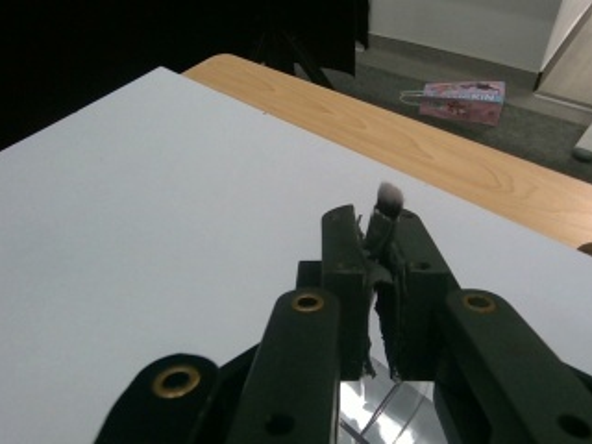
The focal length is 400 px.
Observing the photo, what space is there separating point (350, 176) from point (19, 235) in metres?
0.292

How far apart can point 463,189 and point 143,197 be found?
0.292m

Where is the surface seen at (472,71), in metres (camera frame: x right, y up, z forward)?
(0.719, 0.614, 1.575)

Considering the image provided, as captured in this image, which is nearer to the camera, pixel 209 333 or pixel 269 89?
pixel 209 333

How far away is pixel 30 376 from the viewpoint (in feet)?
0.907

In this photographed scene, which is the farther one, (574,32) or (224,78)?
(574,32)

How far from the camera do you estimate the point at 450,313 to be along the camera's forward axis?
0.224ft

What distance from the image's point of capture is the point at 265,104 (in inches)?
19.38

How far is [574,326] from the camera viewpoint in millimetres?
241

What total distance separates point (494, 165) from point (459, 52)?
145.5 cm

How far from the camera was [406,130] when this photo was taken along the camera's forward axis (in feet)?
1.388

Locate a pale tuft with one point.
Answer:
(391, 197)

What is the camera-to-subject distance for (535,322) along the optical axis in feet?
0.811

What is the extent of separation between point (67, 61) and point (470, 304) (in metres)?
1.108

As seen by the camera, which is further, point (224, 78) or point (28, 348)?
point (224, 78)

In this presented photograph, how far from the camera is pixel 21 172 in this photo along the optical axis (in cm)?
42.5

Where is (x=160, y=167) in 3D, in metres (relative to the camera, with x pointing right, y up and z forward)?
(-0.131, 0.053, 0.403)

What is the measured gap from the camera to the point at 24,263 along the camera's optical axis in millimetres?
344
